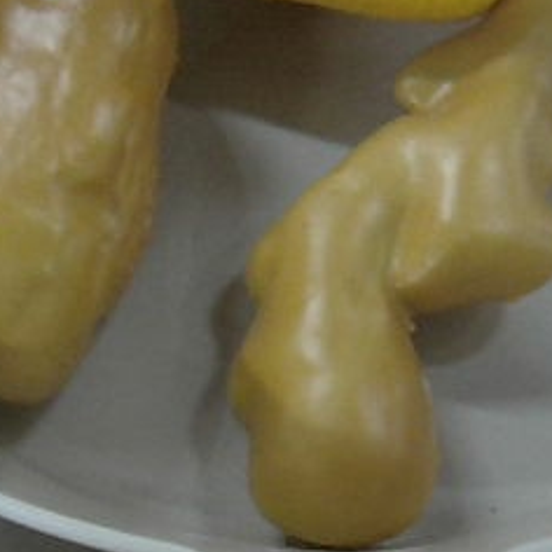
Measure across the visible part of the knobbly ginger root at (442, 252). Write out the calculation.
Physical span ≈ 4.5 cm
Edges: (318, 184), (521, 296)
Apparent span = √((521 − 318)² + (296 − 184)²) = 232 px
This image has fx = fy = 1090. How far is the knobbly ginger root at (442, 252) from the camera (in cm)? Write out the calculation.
Distance = focal length × physical span ÷ apparent span = 1090 × 4.5 ÷ 232 = 21.1 cm
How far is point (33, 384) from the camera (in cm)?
20.5
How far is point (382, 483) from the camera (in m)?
0.20
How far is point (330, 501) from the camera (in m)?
0.20
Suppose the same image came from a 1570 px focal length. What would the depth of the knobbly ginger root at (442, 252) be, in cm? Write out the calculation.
Distance = focal length × physical span ÷ apparent span = 1570 × 4.5 ÷ 232 = 30.5 cm
